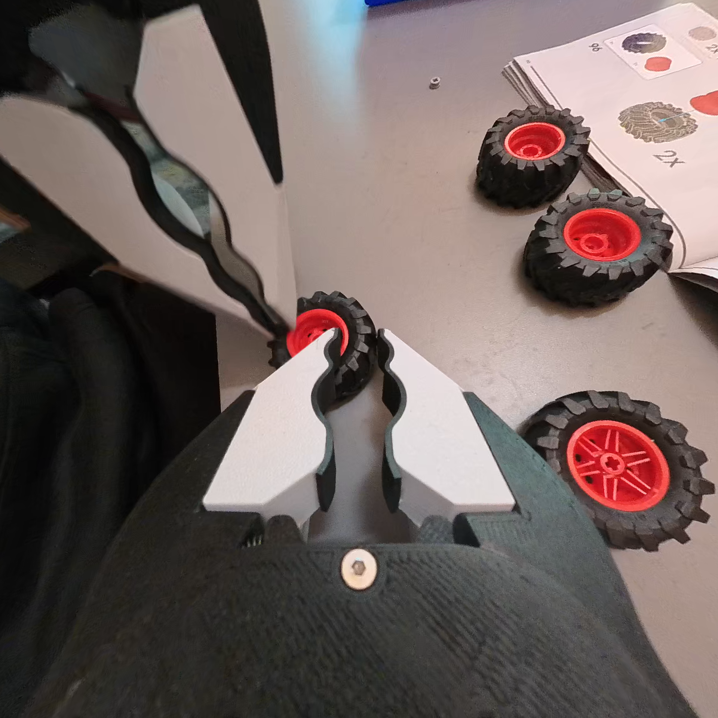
Question: Give the 3D distance separating the small wheel at (359, 329) and the surface at (321, 146). (in cm)
Answer: 18.4

Question: Give the 3D distance separating the desk at (427, 272) and the spoked wheel at (617, 466). (in cm)
Answer: 12.6

Question: Give the 3D distance separating the open instruction booklet at (641, 97) and the surface at (270, 92). (in cm)
Answer: 24.4

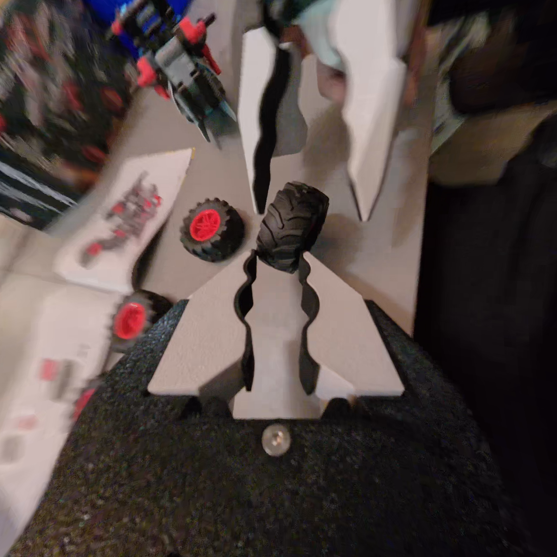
Question: Give the 3D distance separating the black lego wheel at (291, 228) and the surface at (524, 487). (in cm)
Answer: 20.6

Question: Give the 3D distance separating the surface at (369, 244) and the surface at (113, 178). (in cm)
Answer: 36.7

Question: Give the 3D distance separating the surface at (172, 190) and the surface at (439, 390). (in cm)
Answer: 30.3

